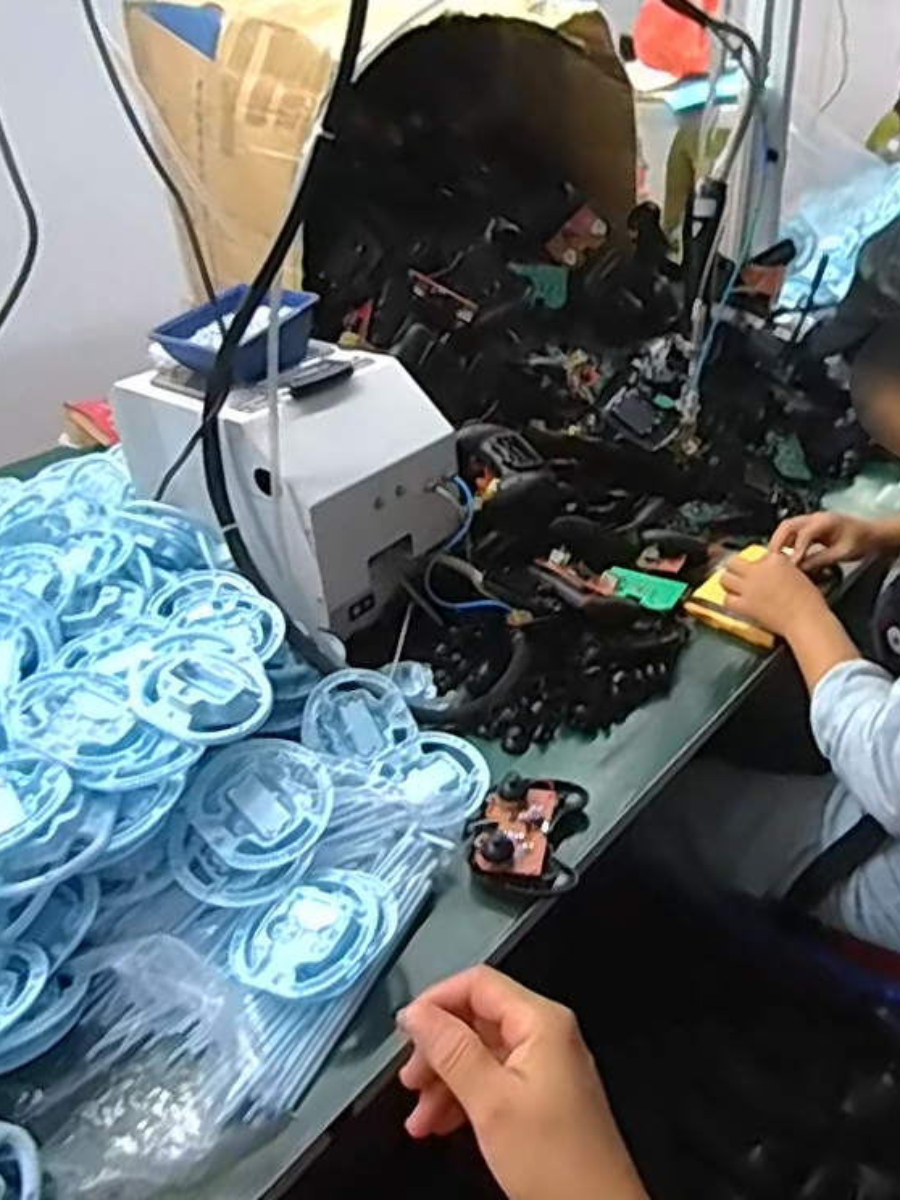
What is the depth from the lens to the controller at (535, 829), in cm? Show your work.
Edges: (527, 778), (527, 899)
Physical size across the line of sight ≈ 10.3 cm
Size in the image = 899 - 778 = 121 px
Focal length ≈ 900 px
Depth = focal length · physical size / size in the image = 900 · 10.3 / 121 = 76.6 cm
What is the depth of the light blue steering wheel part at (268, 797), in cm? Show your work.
Edges: (183, 805), (333, 805)
Physical size across the line of sight ≈ 11.8 cm
Size in the image = 333 - 183 = 150 px
Depth = focal length · physical size / size in the image = 900 · 11.8 / 150 = 70.8 cm
